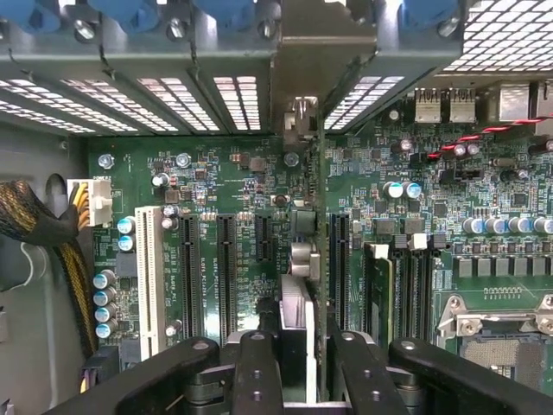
- Give the 3D distance separating the spot at pixel (353, 273) and the spot at pixel (511, 302). In inches, please. Tell me briefly.
- Looks like 3.7 inches.
- Tell me how far into the scene the spot at pixel (353, 273) sits, measured from the camera. In inches, please. Tell me briefly.
- Maybe 7.4 inches.
- distance from camera to the spot at pixel (363, 127), in inches? Tell me briefly.
- 7.2 inches from the camera.
